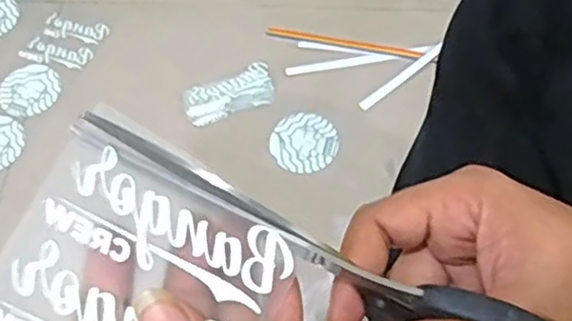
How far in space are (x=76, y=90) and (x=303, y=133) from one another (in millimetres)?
250

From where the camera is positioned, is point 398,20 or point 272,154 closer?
point 272,154

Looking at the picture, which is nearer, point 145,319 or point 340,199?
point 145,319

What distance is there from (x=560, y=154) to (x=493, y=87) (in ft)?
0.186

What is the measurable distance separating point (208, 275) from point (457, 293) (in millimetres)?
89

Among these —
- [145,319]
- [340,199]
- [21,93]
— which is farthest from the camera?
[21,93]

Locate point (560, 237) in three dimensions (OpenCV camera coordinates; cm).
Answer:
(10.5, 2.9, 26.8)

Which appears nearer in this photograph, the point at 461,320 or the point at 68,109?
the point at 461,320

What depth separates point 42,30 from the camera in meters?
0.781

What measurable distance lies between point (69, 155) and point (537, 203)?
18.2 centimetres

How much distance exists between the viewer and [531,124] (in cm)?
40.5

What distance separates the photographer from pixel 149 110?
28.01 inches

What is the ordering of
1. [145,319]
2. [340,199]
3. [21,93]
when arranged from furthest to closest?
[21,93] > [340,199] > [145,319]

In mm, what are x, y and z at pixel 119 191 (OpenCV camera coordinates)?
(-57, 11, 237)

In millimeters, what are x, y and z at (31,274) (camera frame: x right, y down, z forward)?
(-82, 37, 221)

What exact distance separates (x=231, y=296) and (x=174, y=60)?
53.7 cm

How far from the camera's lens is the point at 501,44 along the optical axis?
417mm

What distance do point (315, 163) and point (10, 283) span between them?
0.481 m

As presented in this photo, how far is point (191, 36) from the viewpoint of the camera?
0.762 m

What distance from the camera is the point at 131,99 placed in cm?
72.0

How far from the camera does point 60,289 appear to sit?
0.733 ft

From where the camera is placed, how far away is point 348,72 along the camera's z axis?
736mm

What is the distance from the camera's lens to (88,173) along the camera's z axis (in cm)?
23.4
